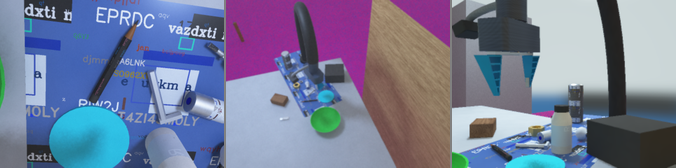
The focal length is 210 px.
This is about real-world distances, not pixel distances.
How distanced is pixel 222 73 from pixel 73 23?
0.18 metres

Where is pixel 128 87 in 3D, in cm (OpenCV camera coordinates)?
(1.9, 0.4, 24.9)

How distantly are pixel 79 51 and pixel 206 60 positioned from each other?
14.5cm

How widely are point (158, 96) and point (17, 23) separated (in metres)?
0.17

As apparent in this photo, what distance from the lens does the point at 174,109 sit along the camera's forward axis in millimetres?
262

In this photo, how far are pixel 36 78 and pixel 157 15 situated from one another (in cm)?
14.7

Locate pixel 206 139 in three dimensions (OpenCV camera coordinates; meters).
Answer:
(0.126, 0.075, 0.280)

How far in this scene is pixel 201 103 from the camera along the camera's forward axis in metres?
0.23

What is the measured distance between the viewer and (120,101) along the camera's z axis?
0.25 m

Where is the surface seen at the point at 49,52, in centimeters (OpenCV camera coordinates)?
(-6.6, -3.3, 23.0)

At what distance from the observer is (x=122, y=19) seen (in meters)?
0.22

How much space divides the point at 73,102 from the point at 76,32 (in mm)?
81

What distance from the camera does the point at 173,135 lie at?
256mm

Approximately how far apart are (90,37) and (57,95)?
2.98 inches

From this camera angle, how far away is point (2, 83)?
20.3 centimetres

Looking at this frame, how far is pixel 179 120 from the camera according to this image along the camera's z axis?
0.27 meters

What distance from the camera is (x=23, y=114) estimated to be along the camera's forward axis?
0.828 ft

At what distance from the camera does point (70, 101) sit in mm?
250
